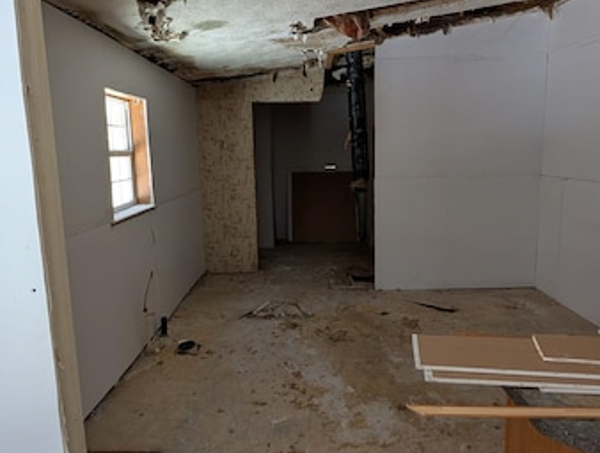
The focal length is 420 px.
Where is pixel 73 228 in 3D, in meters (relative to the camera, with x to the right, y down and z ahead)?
(-1.18, 0.00, 2.18)

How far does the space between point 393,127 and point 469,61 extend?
0.94m

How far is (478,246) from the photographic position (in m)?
4.28

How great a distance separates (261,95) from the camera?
4815 mm

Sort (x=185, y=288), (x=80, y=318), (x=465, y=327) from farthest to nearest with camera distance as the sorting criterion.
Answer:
(x=185, y=288), (x=465, y=327), (x=80, y=318)

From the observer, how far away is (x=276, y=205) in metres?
6.53

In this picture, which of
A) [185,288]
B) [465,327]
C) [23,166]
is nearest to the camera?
[23,166]

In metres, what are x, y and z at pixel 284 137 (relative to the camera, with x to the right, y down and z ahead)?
(-0.23, -1.37, 6.36)

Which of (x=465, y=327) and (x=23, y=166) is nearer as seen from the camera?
(x=23, y=166)

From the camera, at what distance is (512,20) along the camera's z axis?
12.7 ft

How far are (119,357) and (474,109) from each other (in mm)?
3721

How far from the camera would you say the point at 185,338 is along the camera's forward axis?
338 cm

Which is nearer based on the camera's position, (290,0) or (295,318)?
(290,0)

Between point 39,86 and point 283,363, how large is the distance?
2441 millimetres

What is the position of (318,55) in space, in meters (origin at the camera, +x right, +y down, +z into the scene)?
(0.18, -1.67, 4.02)

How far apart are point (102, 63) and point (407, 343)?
2819mm

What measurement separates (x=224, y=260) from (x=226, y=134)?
60.1 inches

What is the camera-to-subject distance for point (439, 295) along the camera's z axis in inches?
165

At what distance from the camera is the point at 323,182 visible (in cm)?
645

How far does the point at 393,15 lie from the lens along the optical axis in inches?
121

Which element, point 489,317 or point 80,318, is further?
point 489,317

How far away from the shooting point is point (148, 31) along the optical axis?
2.52m

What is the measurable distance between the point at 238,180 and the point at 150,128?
1.75m
